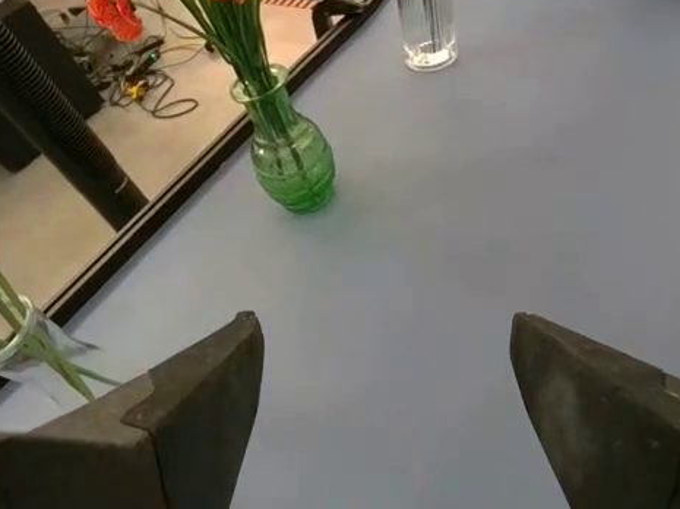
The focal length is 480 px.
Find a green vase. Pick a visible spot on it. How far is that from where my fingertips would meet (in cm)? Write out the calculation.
Where the fingertips would meet: pixel (390, 333), depth ≈ 11.0 cm
Green vase: pixel (291, 151), depth ≈ 41.7 cm
Ahead = object depth − fingertip depth = 41.7 − 11.0 = 30.7 cm
Right of the fingertips ≈ -5.8 cm
Down from the fingertips ≈ -10.6 cm
Total distance = √(ahead² + right² + down²) = √(30.7² + (-5.8)² + (-10.6)²) = 33.0 cm
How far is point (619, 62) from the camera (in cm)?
49.0
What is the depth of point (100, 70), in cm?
279.6
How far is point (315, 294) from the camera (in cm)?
40.8
